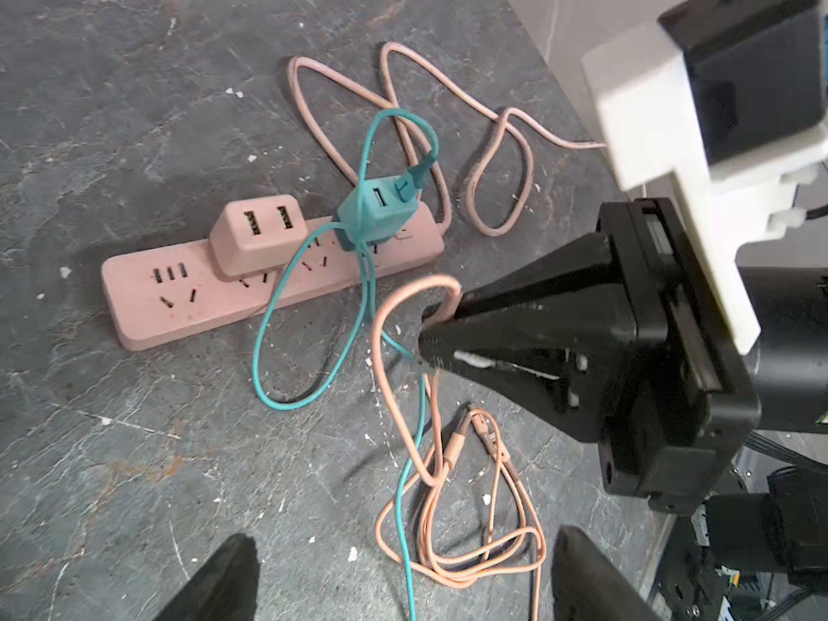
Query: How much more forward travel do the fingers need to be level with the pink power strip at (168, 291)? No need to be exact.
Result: 16 cm.
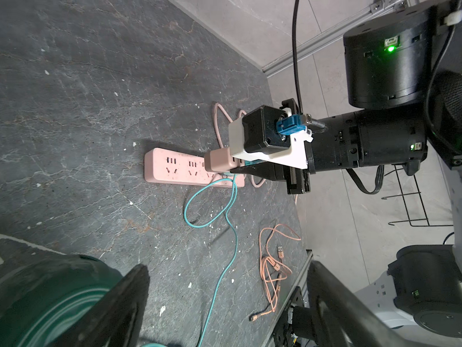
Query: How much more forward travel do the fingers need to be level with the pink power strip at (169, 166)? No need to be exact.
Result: 19 cm.
